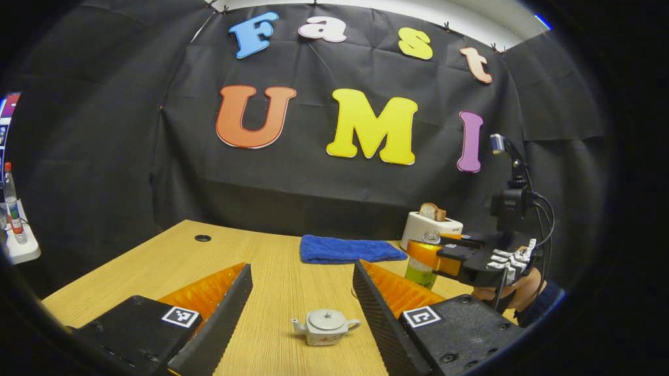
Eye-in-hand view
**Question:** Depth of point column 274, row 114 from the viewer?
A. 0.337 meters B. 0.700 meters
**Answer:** B. 0.700 meters

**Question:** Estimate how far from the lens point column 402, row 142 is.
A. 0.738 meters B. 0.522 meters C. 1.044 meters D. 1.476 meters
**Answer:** A. 0.738 meters

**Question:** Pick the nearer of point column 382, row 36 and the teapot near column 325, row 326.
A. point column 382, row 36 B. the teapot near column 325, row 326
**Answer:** B. the teapot near column 325, row 326

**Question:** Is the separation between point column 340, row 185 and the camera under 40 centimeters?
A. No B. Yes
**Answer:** A. No

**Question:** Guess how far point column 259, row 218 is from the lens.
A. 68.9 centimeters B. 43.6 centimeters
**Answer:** A. 68.9 centimeters

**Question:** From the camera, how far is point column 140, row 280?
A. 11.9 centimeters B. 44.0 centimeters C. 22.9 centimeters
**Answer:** C. 22.9 centimeters

